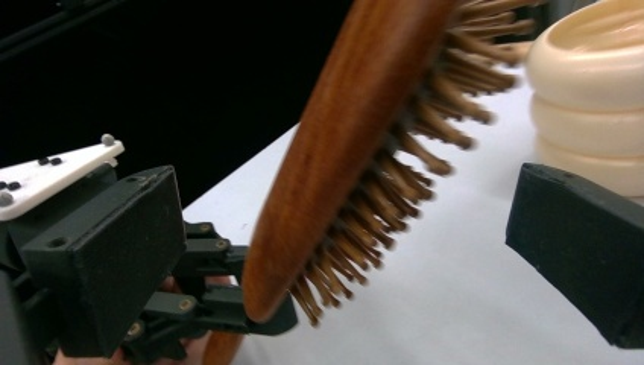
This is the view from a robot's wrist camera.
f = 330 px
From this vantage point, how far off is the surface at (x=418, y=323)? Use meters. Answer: The depth is 0.208 meters.
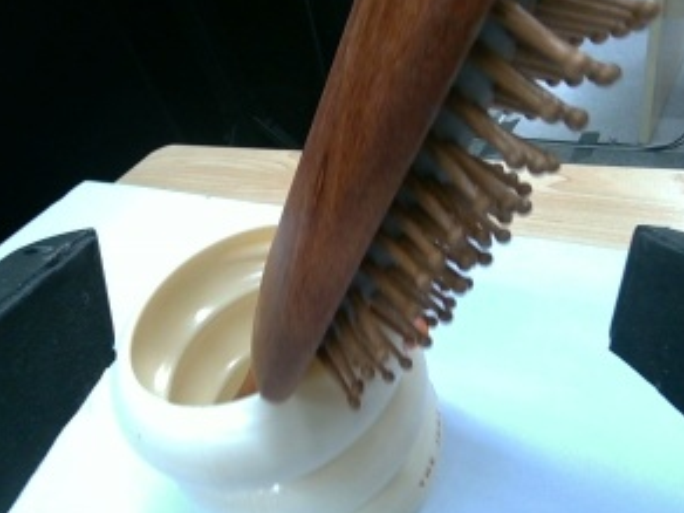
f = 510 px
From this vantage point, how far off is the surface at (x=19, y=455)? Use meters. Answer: The depth is 0.067 meters.
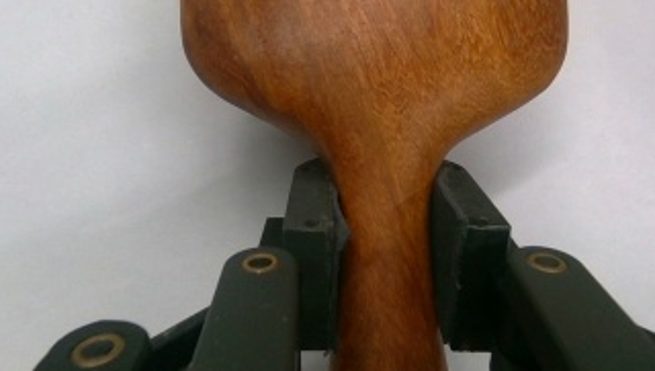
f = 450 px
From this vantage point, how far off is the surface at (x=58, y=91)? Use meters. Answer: The depth is 0.139 meters.
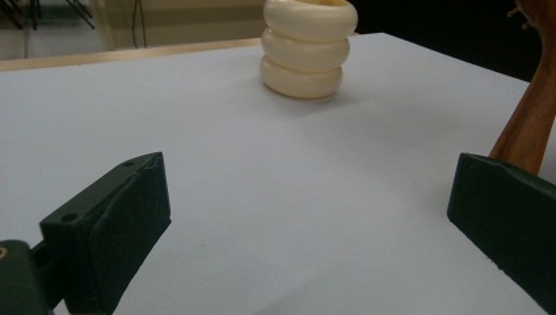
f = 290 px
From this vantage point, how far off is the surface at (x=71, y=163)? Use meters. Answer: The depth is 0.214 meters.
